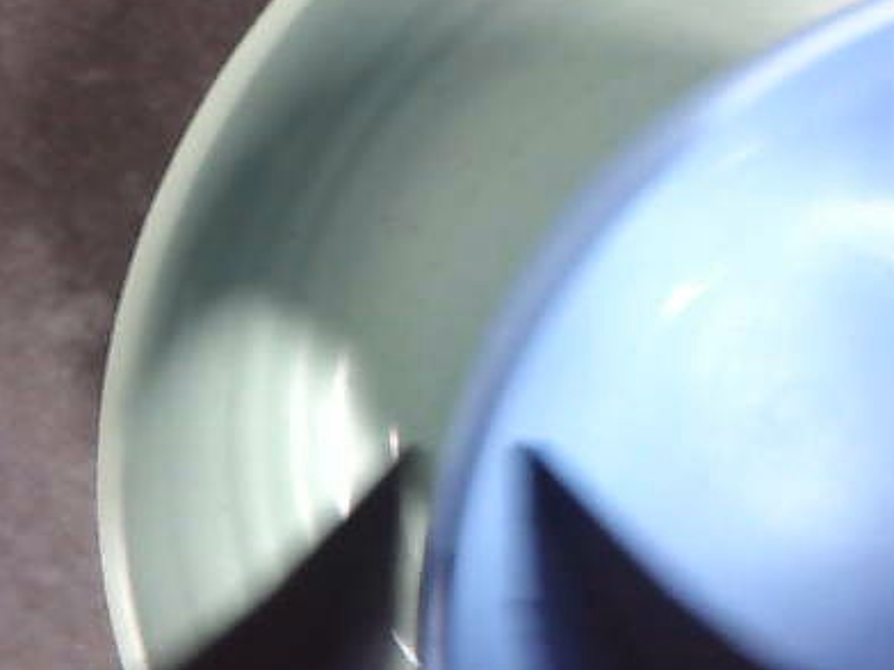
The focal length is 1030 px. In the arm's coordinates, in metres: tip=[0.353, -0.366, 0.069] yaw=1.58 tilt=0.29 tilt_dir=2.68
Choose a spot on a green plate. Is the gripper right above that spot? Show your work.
Green plate: at (318, 272)
Where the gripper would land: (447, 399)
Gap right in the picture ~ -0.020 m
Gap up in the picture ~ 0.018 m
Picture right, in the arm's axes = (cos(yaw), sin(yaw)) = (cos(1.58), sin(1.58)) = (-0.009, 1.000)
Picture up, in the arm's axes = (-sin(yaw), cos(yaw)) = (-1.000, -0.009)
Move = gap right * picture right + gap up * picture up = -0.020 * (-0.009, 1.000) + 0.018 * (-1.000, -0.009) = (-0.018, -0.020) m
Target = tip + move = (0.353, -0.366) + (-0.018, -0.020) = (0.335, -0.386) m
Length of the move = sqrt((-0.018)**2 + (-0.020)**2) = 0.027 m
Lined up (within 0.02 m)? 0.027 >= 0.02, so no
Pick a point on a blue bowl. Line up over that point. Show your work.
Blue bowl: at (822, 386)
Where the gripper would land: (447, 399)
Gap right in the picture ~ 0.067 m
Gap up in the picture ~ -0.004 m
Picture right, in the arm's axes = (cos(yaw), sin(yaw)) = (cos(1.58), sin(1.58)) = (-0.009, 1.000)
Picture up, in the arm's axes = (-sin(yaw), cos(yaw)) = (-1.000, -0.009)
Move = gap right * picture right + gap up * picture up = 0.067 * (-0.009, 1.000) + (-0.004) * (-1.000, -0.009) = (0.003, 0.067) m
Target = tip + move = (0.353, -0.366) + (0.003, 0.067) = (0.356, -0.299) m
Length of the move = sqrt(0.003**2 + 0.067**2) = 0.067 m
Lined up before moving (within 0.02 m)? 0.067 >= 0.02, so no
